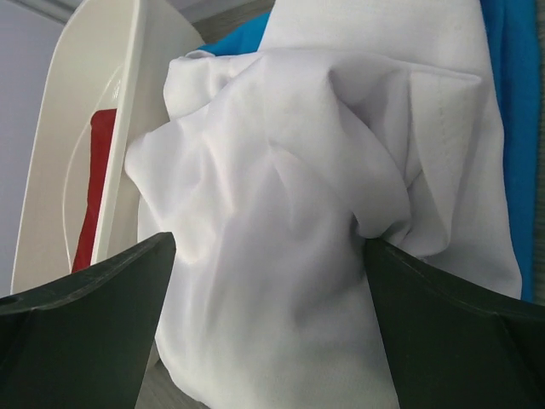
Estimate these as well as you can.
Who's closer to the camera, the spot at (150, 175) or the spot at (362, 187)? The spot at (362, 187)
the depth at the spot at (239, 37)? 0.234 m
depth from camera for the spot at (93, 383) 0.085 m
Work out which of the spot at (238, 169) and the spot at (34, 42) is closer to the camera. The spot at (238, 169)
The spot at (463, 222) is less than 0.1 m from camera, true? No
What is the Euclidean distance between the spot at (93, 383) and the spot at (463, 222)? 0.134 m
